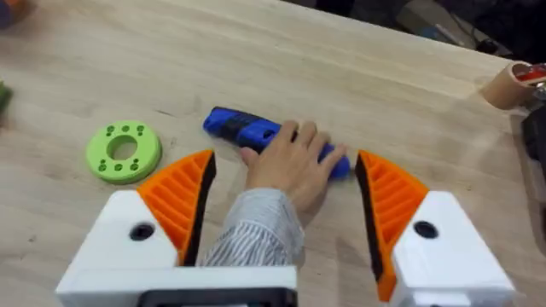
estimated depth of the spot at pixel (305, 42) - 0.465 m
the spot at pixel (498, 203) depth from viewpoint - 0.499 m
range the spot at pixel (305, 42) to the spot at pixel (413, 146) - 0.230 m
